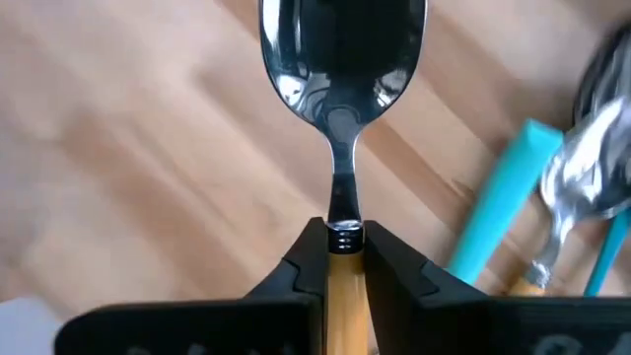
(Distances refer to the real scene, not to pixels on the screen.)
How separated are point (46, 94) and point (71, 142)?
32mm

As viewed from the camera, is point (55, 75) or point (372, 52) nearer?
point (372, 52)

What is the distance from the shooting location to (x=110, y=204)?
192 millimetres

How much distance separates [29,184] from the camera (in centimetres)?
19.8

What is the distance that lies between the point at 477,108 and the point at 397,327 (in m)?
0.13

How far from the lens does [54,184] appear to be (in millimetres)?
196

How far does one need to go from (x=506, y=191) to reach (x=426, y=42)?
3.21 inches

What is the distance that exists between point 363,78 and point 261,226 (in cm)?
11.9

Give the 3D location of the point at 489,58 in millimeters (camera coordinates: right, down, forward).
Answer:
(82, -58, 155)

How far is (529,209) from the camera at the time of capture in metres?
0.16

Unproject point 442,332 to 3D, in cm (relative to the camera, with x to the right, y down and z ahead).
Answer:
(2.0, 2.6, 5.2)

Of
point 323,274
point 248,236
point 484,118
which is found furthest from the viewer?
point 248,236

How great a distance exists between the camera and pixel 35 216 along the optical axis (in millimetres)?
200

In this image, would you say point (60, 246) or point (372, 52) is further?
point (60, 246)

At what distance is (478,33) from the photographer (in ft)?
0.51

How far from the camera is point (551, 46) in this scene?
0.494 feet

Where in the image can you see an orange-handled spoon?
(339, 148)

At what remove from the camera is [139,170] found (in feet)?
0.61
